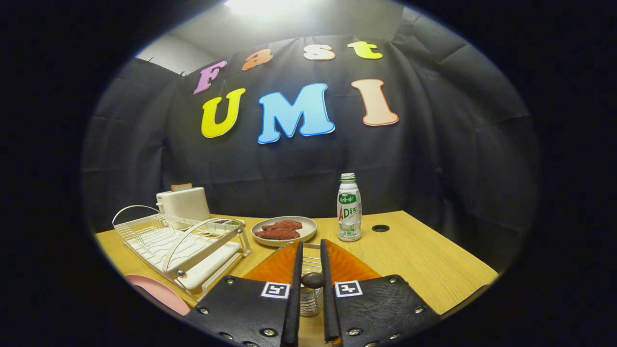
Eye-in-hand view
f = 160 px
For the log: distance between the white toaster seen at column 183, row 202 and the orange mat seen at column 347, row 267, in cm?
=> They're about 62.1 cm apart.
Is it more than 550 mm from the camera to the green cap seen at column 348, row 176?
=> No
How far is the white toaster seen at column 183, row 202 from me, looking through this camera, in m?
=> The depth is 0.442 m.
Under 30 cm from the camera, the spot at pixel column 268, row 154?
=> No
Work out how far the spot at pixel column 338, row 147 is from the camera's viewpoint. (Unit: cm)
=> It's roughly 60.5 cm from the lens.
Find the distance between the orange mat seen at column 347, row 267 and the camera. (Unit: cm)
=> Around 8.8 cm.
